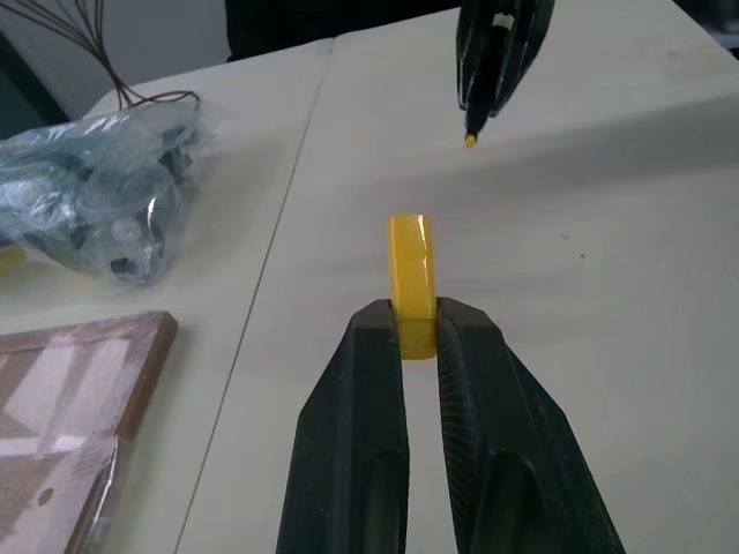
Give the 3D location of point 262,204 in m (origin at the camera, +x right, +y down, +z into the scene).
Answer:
(-0.094, -0.065, 0.401)

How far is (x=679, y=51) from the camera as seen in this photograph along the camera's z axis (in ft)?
1.319

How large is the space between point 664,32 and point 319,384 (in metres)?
0.520

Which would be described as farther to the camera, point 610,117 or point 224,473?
point 610,117

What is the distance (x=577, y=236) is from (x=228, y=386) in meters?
0.237

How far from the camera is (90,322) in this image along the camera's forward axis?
33.3 centimetres

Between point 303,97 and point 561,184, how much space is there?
0.324 m

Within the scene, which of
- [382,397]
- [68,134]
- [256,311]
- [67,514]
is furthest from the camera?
[68,134]

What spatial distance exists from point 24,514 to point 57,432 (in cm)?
4.6

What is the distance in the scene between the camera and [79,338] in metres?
0.324

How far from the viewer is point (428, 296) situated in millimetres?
99

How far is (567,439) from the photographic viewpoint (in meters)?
0.064

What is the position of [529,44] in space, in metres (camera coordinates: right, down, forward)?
(0.067, -0.098, 0.189)

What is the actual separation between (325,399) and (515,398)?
0.028 m

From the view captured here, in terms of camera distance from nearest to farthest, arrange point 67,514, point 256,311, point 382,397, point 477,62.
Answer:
point 382,397
point 477,62
point 67,514
point 256,311

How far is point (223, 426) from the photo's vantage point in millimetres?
262

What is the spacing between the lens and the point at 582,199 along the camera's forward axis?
30.7cm

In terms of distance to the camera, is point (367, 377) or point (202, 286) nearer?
point (367, 377)

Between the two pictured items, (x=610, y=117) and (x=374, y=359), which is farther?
(x=610, y=117)

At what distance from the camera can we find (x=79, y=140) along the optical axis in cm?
41.4

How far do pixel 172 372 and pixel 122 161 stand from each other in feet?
0.665

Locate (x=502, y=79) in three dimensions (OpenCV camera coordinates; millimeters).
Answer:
(57, -86, 195)

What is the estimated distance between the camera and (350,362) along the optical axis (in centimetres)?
7.3
